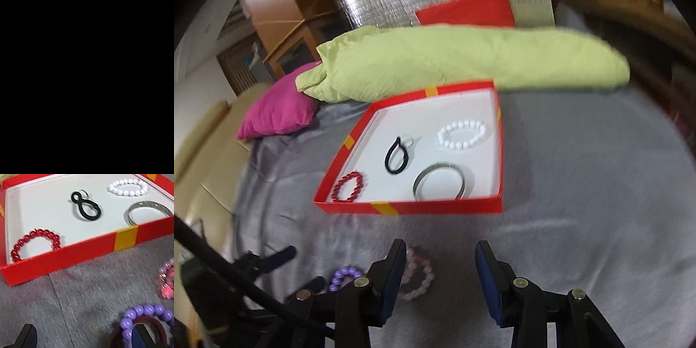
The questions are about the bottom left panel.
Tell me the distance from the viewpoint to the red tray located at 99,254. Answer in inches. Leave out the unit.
8.2
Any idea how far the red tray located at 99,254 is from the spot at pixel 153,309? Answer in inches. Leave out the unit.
3.3
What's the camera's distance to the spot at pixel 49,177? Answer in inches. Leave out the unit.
14.9
